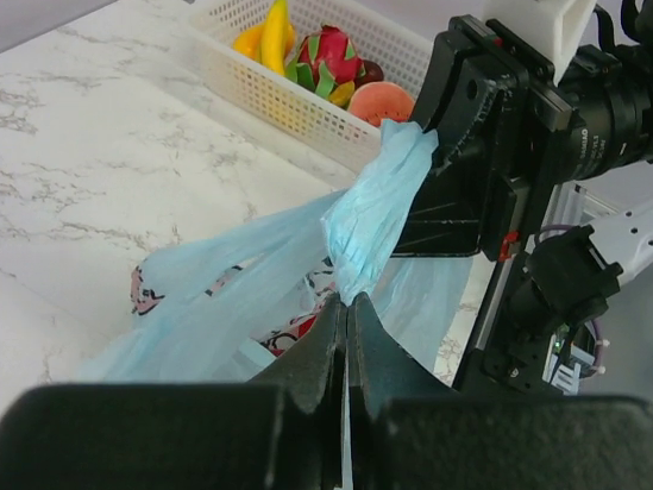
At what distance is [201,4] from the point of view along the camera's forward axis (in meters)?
0.616

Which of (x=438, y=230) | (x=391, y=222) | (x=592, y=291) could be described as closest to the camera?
(x=391, y=222)

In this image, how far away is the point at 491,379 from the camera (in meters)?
0.508

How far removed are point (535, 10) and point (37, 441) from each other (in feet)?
0.657

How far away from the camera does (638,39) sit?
0.678 feet

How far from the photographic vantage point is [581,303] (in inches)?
17.54

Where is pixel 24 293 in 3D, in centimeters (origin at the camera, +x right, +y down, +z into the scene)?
(-28.8, 4.6, 45.7)

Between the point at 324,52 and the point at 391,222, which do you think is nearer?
the point at 391,222

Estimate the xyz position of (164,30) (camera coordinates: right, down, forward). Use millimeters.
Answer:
(-252, -335, 736)

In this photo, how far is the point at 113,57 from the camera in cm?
67.3

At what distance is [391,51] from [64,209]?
509mm

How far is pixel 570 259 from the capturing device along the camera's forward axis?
450 millimetres

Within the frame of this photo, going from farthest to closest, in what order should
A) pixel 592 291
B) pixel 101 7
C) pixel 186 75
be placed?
pixel 101 7 → pixel 186 75 → pixel 592 291

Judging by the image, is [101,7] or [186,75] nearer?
[186,75]

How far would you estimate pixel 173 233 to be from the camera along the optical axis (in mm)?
530

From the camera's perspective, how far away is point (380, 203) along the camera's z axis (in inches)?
6.61

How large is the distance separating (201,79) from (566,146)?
611 mm

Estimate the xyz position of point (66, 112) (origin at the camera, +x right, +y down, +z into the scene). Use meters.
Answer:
(-0.326, -0.166, 0.597)

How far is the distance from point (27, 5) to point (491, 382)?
77.0cm

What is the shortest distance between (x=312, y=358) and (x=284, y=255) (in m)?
0.121

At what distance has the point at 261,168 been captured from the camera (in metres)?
0.616

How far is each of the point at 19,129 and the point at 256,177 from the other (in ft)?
0.921
